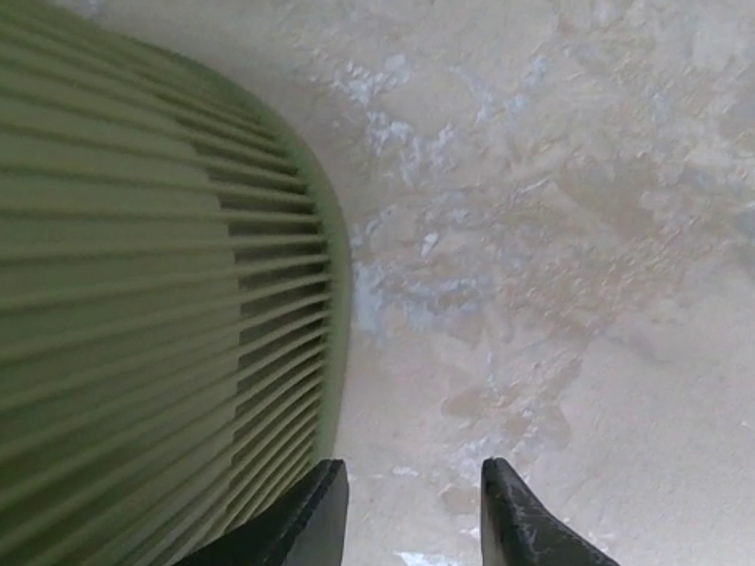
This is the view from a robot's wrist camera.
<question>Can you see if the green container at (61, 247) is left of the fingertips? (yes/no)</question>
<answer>yes</answer>
